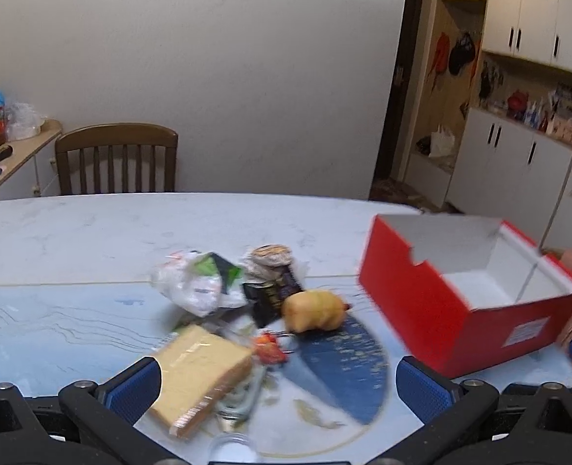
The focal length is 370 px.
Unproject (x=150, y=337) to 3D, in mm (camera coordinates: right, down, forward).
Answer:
(-150, 114, 375)

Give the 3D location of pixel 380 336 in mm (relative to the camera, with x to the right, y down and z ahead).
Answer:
(117, 126, 428)

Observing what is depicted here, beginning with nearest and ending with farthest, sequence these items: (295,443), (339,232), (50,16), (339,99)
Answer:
(295,443)
(339,232)
(50,16)
(339,99)

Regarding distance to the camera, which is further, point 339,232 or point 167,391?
point 339,232

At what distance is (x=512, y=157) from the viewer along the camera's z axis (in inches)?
81.43

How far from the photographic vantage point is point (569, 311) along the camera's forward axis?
1.309 ft

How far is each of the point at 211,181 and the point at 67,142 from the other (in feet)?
1.91

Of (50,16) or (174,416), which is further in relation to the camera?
(50,16)

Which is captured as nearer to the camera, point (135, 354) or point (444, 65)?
point (135, 354)

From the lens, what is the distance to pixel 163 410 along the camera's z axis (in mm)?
259

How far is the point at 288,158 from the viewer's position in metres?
1.46

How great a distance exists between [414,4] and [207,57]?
2558 mm

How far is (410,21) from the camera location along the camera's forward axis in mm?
2798

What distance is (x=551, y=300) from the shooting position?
35.4cm

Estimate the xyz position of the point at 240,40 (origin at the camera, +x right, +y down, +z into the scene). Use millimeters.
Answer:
(-159, -703, 1199)

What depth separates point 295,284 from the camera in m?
0.46

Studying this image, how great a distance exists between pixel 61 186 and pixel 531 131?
8.297ft

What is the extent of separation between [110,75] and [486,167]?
236.4 centimetres

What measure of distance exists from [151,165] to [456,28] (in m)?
2.95

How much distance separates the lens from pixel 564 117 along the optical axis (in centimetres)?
182.6

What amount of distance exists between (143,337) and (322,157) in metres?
1.24

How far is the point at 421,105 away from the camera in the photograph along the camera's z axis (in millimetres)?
3027

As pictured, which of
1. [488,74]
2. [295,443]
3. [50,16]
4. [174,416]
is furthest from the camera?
[488,74]
